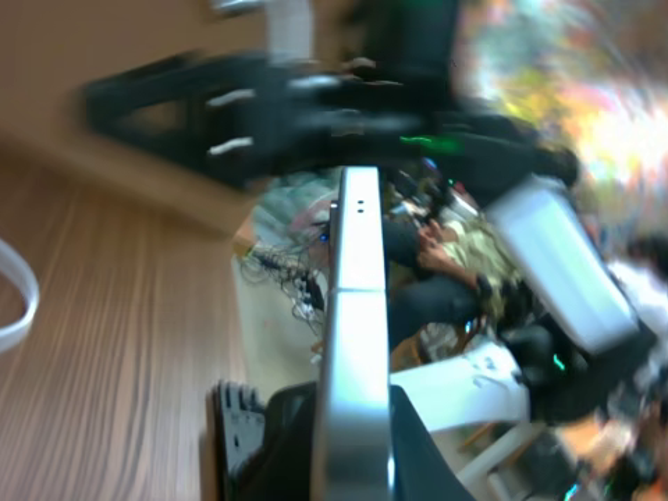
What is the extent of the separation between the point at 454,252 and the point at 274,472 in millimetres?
1771

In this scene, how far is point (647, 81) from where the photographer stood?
2.304m

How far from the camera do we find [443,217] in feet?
6.515

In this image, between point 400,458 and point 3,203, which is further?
point 3,203

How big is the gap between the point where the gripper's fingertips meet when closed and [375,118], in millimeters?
209

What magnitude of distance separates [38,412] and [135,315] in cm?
18.6

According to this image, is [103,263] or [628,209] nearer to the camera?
[103,263]

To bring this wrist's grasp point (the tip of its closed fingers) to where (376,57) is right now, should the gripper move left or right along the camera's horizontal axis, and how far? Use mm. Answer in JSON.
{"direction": "right", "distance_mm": 22}

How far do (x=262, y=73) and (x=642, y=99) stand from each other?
2.851m

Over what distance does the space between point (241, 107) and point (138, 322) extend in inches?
19.49

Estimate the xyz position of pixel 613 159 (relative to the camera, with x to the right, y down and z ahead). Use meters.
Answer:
(1.619, -0.529, 2.526)

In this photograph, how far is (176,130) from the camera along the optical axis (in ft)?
0.645

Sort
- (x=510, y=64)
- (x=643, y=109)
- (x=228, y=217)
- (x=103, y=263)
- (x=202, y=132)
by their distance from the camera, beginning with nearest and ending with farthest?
(x=202, y=132) < (x=103, y=263) < (x=228, y=217) < (x=510, y=64) < (x=643, y=109)

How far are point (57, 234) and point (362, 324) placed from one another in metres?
0.678

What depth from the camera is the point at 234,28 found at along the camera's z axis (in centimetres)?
68.6

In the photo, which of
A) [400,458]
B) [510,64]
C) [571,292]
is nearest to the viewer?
[400,458]

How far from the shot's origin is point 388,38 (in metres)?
0.256

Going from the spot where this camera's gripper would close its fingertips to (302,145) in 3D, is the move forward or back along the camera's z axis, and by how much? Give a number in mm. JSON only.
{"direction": "forward", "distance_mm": 149}

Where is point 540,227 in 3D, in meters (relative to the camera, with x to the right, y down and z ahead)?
(0.149, -0.017, 0.318)

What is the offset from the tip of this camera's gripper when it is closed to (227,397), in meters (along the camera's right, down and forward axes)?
(-0.141, 0.156, 0.494)

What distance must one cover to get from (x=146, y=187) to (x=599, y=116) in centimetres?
246.5

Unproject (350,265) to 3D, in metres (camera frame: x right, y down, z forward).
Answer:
(0.003, 0.003, 0.094)

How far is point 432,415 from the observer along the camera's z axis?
16.63 inches

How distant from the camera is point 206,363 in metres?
0.635

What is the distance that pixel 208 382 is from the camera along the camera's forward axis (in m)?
0.611

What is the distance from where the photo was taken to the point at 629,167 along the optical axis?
8.381 feet

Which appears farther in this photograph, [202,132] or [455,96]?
[455,96]
